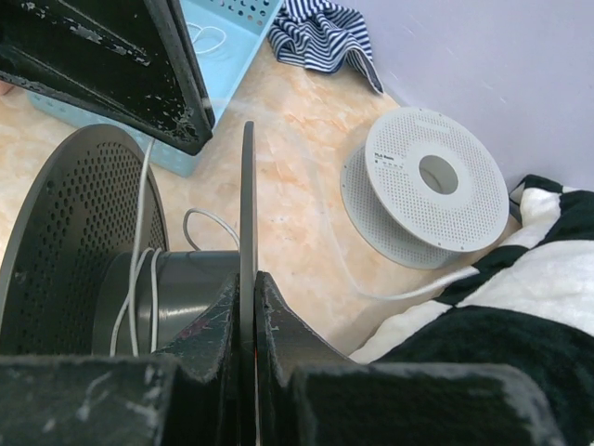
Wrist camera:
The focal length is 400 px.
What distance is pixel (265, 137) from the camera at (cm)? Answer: 51.4 cm
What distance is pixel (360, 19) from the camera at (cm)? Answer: 62.7 cm
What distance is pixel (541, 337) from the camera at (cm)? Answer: 31.4 cm
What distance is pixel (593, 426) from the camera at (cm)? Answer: 26.2 cm
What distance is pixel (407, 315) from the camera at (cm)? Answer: 41.0 cm
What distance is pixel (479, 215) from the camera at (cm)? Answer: 49.3 cm
